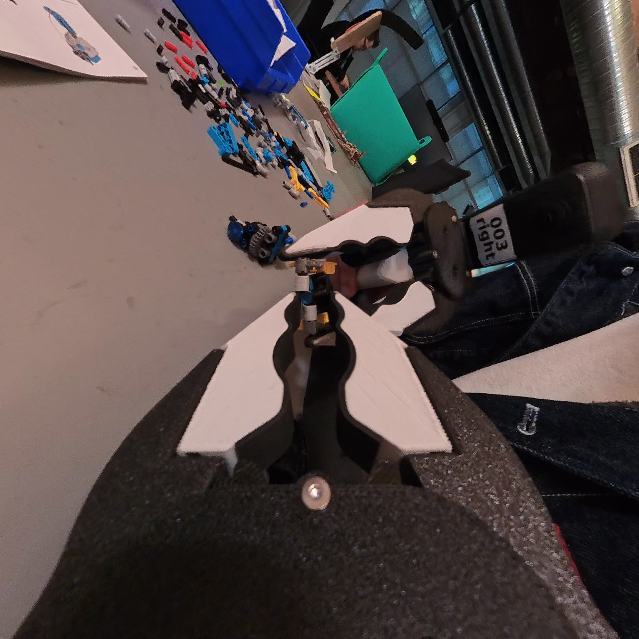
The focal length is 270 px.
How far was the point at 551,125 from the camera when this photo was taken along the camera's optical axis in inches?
149.14

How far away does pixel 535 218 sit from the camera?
16.5cm

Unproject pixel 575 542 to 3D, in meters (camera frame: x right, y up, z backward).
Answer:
(0.168, -0.147, -0.176)

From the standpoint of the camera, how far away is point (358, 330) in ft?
0.338

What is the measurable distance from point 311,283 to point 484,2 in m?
5.842

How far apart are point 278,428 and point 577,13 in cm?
415.5

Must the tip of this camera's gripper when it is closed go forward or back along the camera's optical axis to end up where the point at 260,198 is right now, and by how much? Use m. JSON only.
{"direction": "forward", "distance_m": 0.162}

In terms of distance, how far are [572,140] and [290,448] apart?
5501mm

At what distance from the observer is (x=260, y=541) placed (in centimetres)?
4.5

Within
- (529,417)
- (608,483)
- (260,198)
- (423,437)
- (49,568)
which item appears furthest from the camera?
(260,198)

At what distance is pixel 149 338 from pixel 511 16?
565.9cm

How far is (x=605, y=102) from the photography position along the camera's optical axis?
255.5cm

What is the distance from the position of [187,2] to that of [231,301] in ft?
1.507

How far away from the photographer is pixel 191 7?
366mm

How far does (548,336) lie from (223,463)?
346mm

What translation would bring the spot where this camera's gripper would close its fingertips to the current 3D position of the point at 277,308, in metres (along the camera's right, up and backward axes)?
(-0.018, -0.010, 0.037)

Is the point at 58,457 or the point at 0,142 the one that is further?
the point at 0,142

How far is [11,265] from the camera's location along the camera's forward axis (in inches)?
4.39

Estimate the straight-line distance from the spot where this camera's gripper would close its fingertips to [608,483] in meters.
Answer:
0.226

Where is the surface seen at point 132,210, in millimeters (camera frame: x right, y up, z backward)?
(-118, 69, -170)

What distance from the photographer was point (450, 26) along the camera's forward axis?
4365mm

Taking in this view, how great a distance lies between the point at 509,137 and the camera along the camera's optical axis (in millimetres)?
4484

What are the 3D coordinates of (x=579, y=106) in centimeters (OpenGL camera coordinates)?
(321.4, 264.2, -331.7)

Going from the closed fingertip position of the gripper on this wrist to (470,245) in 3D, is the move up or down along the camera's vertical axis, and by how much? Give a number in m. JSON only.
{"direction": "up", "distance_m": 0.046}

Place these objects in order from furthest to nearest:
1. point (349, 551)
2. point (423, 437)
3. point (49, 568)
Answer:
point (49, 568)
point (423, 437)
point (349, 551)

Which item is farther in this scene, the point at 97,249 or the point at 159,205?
the point at 159,205

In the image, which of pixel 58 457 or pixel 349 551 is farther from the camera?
pixel 58 457
